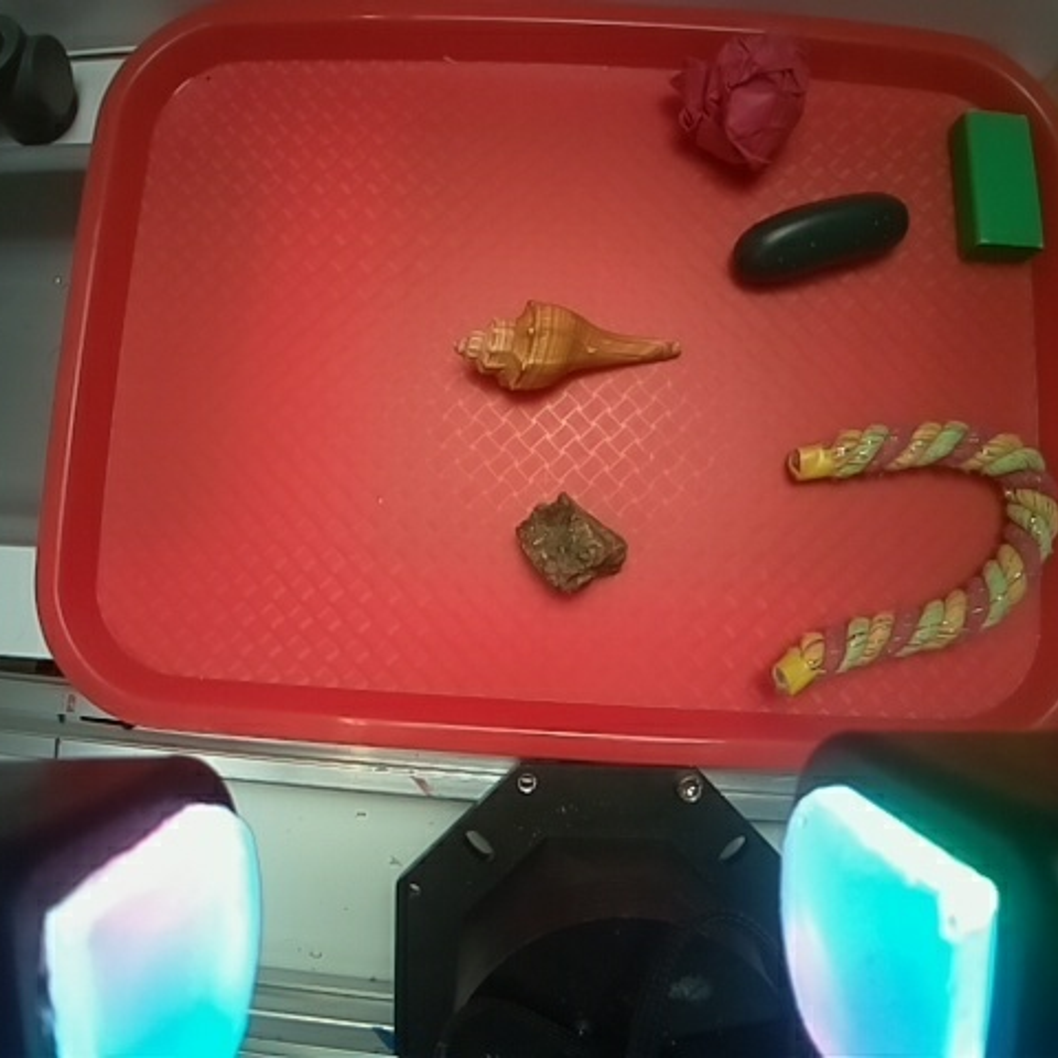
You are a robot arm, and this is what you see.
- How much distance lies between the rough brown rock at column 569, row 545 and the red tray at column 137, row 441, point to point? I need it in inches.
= 7.1
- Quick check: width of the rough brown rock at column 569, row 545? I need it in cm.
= 3.5
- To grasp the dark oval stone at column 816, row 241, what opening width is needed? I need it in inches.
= 1.1
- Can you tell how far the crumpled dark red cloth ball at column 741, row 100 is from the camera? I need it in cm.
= 26.3
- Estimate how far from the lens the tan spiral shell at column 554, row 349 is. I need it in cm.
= 26.5
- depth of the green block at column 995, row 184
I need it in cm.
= 27.8
